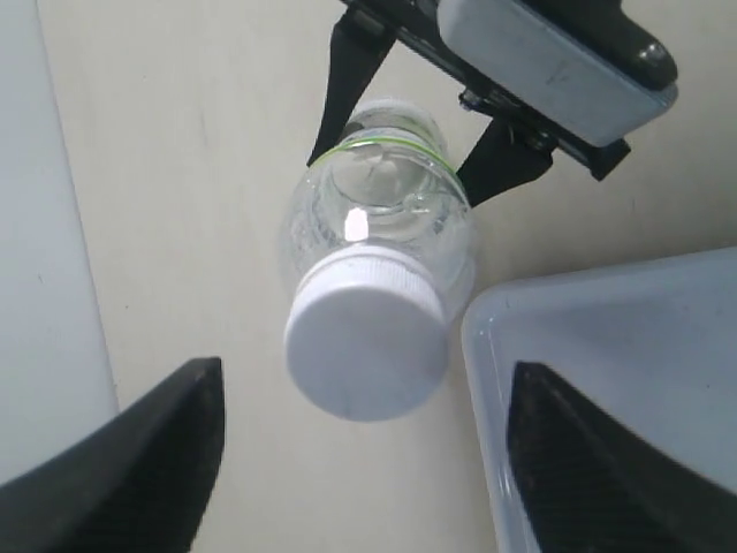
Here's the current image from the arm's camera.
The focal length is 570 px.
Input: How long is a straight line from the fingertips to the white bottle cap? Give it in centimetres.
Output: 1.6cm.
